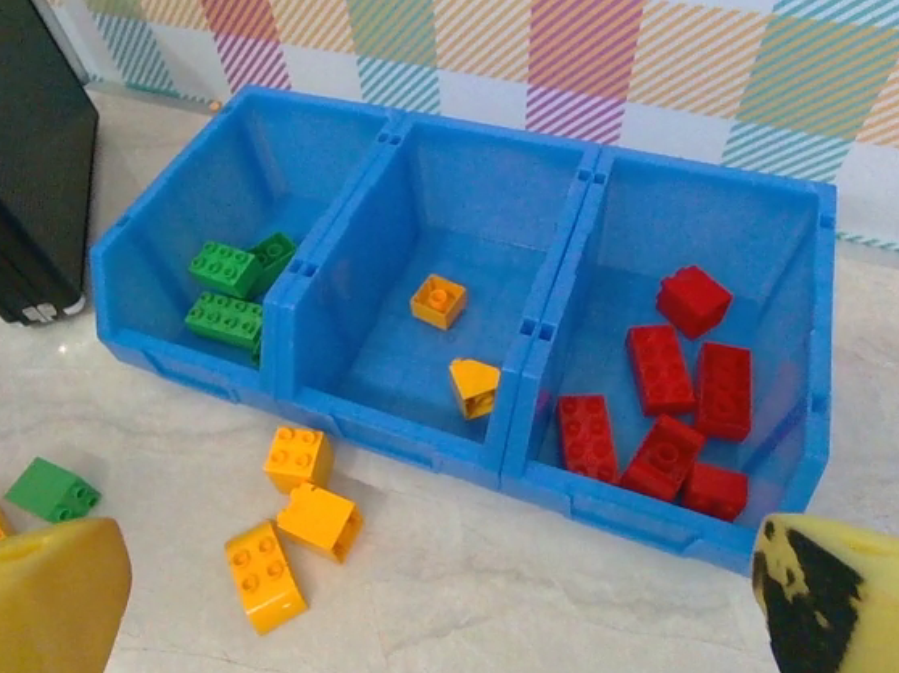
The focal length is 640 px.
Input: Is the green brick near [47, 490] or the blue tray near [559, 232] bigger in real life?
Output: the blue tray
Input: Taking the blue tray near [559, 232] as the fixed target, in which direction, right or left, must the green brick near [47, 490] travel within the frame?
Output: right
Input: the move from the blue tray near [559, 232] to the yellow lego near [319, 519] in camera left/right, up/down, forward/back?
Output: 15.0 cm to the left, 17.7 cm down and 1.7 cm back
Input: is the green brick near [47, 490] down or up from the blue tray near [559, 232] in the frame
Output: down
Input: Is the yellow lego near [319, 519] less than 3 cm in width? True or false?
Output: false
